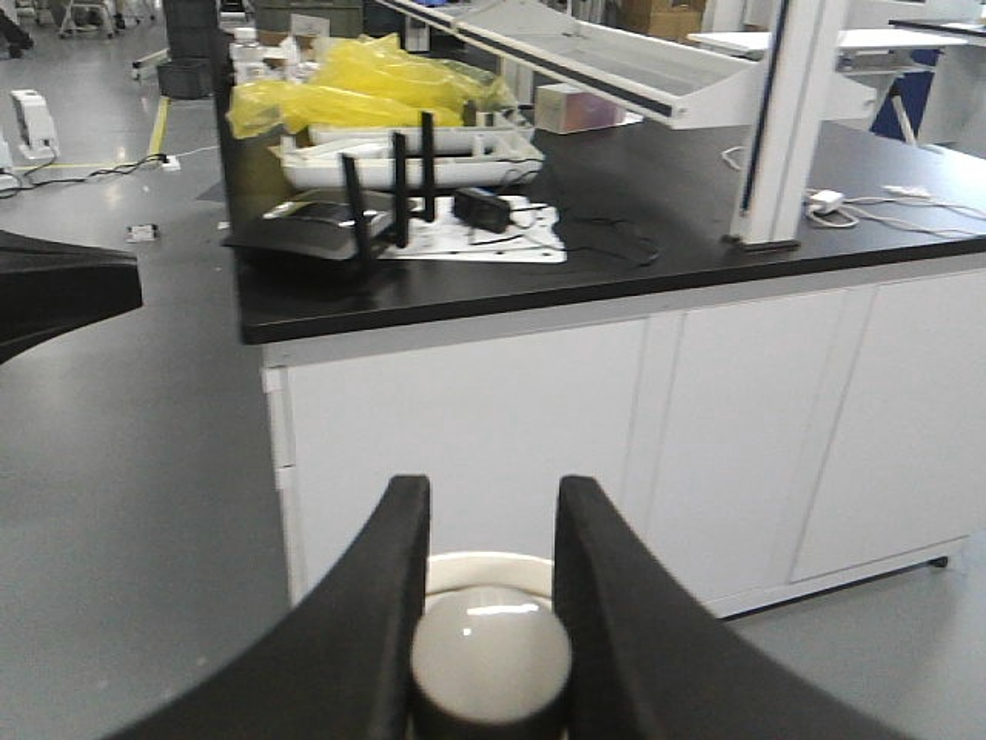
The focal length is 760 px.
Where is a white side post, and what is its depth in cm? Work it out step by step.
Position in the image: (781, 142)
Opposite edges: (759, 115), (818, 128)
Size in the image = sqrt((818 - 759)^2 + (128 - 115)^2) = 60 px
Physical size: about 8.7 cm
Depth = focal length * physical size / size in the image = 760 * 8.7 / 60 = 110.2 cm
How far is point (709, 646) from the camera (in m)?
0.076
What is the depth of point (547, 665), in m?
0.088
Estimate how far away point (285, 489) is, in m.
1.003
